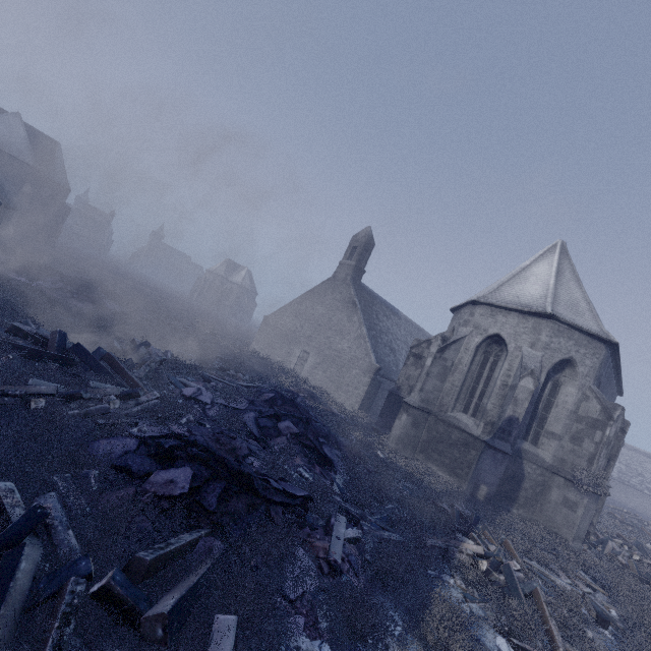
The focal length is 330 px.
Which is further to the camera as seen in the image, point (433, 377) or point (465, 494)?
point (433, 377)

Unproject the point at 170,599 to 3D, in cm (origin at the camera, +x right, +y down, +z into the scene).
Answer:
(-130, 229, 272)

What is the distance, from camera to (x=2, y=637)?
2191 mm

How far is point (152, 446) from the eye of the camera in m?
5.15

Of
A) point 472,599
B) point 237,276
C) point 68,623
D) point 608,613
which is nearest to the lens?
point 68,623

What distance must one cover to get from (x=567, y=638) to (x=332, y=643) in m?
4.59

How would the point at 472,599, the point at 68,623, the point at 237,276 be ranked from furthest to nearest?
1. the point at 237,276
2. the point at 472,599
3. the point at 68,623

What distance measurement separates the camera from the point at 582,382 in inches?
485

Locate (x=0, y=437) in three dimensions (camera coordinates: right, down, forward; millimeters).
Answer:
(-3933, 1360, 3939)

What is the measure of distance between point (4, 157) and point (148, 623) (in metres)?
49.0

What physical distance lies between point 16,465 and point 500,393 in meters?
13.6

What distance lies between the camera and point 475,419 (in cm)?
1312

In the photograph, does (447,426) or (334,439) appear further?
(447,426)

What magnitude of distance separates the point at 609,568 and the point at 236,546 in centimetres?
1289

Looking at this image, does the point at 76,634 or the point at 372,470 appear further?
the point at 372,470

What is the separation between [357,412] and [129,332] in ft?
38.6

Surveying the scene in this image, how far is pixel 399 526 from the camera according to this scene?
6945mm

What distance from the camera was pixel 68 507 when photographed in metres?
3.49

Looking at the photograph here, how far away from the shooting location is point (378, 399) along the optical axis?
855 inches

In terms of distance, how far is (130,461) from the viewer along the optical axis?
452cm

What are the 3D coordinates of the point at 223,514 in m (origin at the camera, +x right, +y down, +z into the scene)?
(-1.40, 2.58, 4.45)

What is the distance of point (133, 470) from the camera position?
14.5ft

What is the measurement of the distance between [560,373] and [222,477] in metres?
13.4
